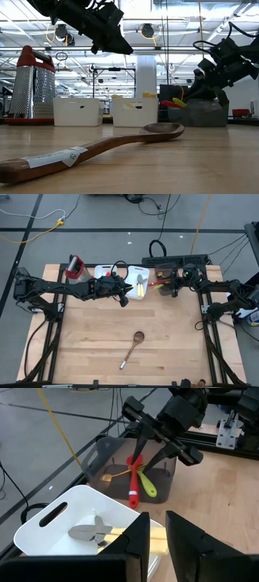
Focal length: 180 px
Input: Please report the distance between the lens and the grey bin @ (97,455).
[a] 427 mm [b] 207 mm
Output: a
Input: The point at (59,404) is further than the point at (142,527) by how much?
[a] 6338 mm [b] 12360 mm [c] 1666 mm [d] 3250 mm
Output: d
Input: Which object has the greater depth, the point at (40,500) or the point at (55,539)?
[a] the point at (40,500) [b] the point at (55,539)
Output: a
